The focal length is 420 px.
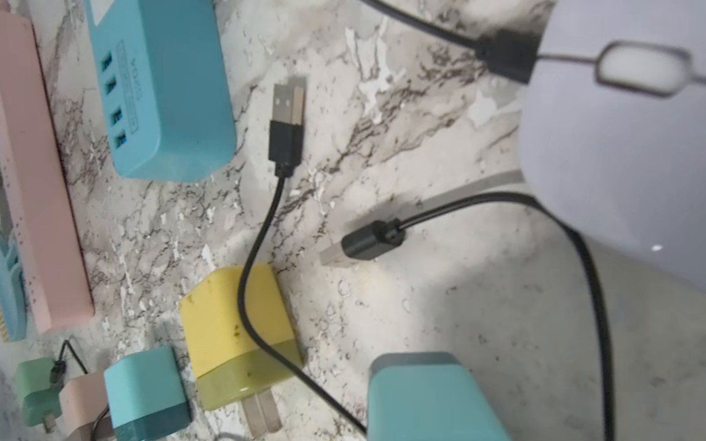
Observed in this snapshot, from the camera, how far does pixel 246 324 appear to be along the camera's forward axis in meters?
0.153

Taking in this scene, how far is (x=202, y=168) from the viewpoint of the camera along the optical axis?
7.96 inches

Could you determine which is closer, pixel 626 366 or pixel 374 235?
pixel 626 366

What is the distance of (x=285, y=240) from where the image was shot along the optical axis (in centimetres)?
17.4

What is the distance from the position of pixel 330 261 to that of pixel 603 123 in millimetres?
96

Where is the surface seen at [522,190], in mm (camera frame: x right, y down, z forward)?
(44, -7, 102)

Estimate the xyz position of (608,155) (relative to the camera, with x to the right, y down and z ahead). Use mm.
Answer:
(47, -11, 71)

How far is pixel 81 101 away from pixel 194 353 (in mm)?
225

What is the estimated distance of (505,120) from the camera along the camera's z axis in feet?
0.346

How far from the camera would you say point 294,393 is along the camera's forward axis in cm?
17.4

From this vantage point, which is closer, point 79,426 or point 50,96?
point 79,426

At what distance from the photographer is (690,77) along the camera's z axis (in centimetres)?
6.2

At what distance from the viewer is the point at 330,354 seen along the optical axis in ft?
0.515

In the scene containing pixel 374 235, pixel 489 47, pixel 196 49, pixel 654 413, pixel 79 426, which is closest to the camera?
pixel 654 413

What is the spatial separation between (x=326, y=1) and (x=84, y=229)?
27.9 centimetres

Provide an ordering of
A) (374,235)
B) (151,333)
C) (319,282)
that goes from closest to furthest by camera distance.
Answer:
1. (374,235)
2. (319,282)
3. (151,333)

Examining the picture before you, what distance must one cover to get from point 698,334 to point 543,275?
35 millimetres

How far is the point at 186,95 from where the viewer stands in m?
0.182

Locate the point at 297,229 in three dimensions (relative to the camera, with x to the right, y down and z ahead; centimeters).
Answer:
(-2.0, 0.4, 16.8)

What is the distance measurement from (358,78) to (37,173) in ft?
1.012

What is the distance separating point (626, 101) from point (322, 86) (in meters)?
0.104

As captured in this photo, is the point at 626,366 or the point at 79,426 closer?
the point at 626,366

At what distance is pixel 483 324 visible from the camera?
11.1cm
